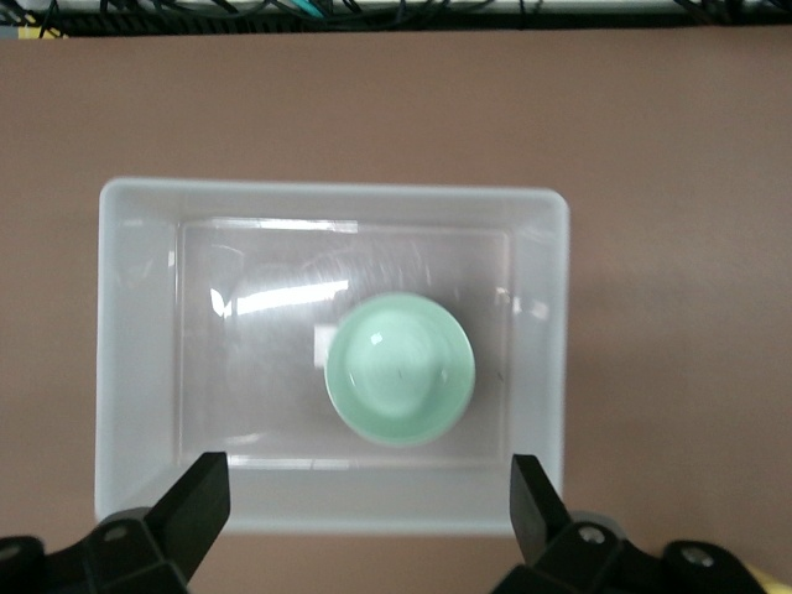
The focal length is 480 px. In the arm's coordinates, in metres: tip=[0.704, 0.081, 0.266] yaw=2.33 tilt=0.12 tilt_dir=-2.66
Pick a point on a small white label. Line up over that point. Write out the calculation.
Small white label: at (324, 345)
Spot straight below the gripper: (379, 382)
Gap right in the image ≈ -0.048 m
Gap up in the image ≈ 0.033 m
Image right, in the arm's axes = (cos(yaw), sin(yaw)) = (cos(2.33), sin(2.33)) = (-0.688, 0.725)
Image up, in the arm's axes = (-sin(yaw), cos(yaw)) = (-0.725, -0.688)
Move = gap right × image right + gap up × image up = -0.048 × (-0.688, 0.725) + 0.033 × (-0.725, -0.688) = (0.009, -0.058) m
Goal = tip + move = (0.704, 0.081) + (0.009, -0.058) = (0.713, 0.023) m
Length of the move = √(0.009² + (-0.058)²) = 0.059 m
Already lined up (within 0.02 m)? 0.059 ≥ 0.02, so no
